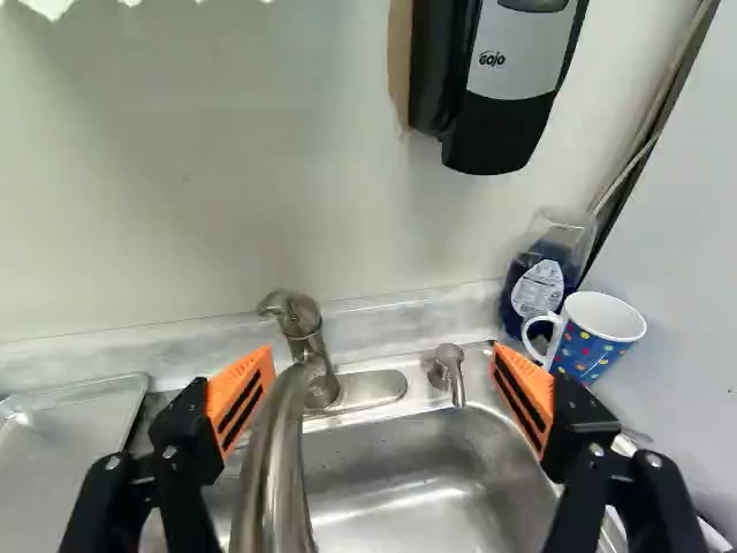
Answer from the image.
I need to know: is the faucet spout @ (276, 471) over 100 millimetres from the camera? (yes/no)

Yes.

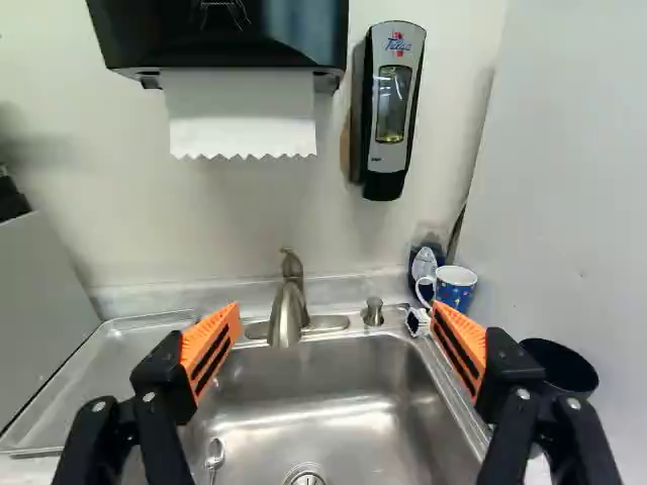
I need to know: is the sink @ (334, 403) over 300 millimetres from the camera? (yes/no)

Yes.

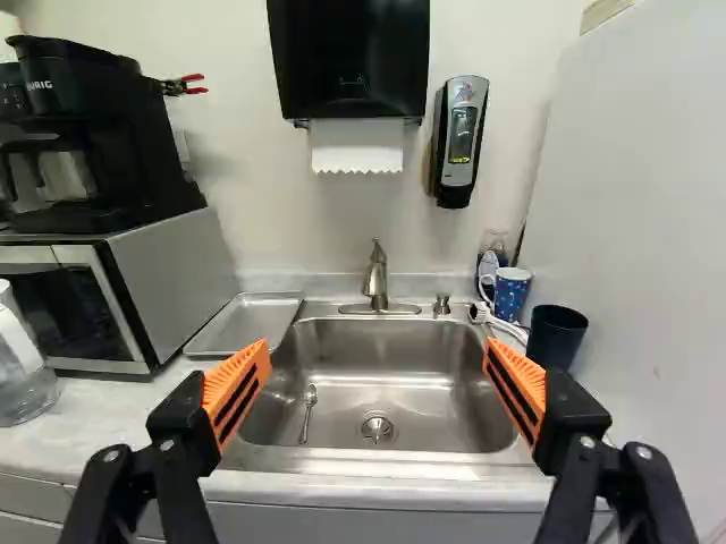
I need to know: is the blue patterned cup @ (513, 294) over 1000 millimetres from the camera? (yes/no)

No.

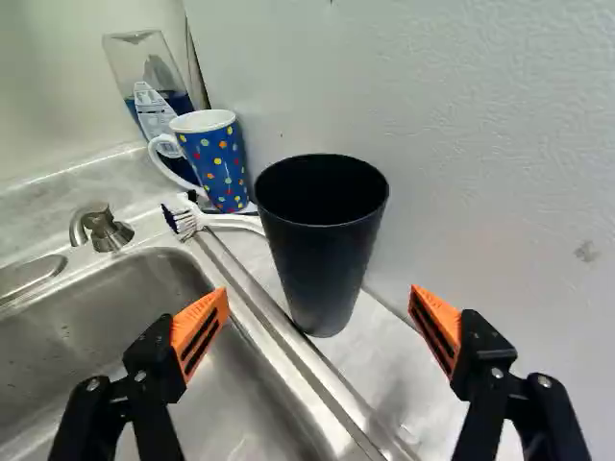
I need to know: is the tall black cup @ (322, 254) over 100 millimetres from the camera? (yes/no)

Yes.

